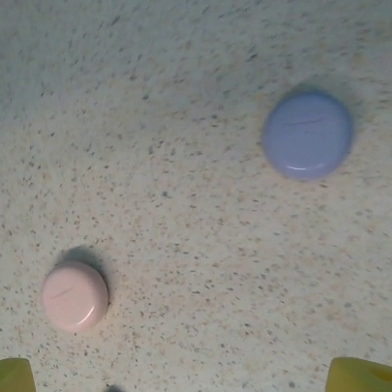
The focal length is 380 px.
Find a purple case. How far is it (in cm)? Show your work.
Position in the image: (306, 135)
Endpoints: (277, 104), (338, 165)
Span in pixels = sqrt((338 - 277)^2 + (165 - 104)^2) = 86 px
Real span: about 4.8 cm
Distance from the camera = focal length * real span / span in pixels = 380 * 4.8 / 86 = 21.2 cm
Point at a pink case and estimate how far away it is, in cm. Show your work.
Position in the image: (74, 296)
Endpoints: (50, 321), (98, 272)
Span in pixels = sqrt((98 - 50)^2 + (321 - 272)^2) = 69 px
Real span: about 4.8 cm
Distance from the camera = focal length * real span / span in pixels = 380 * 4.8 / 69 = 26.4 cm
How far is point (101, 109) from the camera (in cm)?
26.9
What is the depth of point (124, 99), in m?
0.26
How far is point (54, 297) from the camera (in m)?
0.26
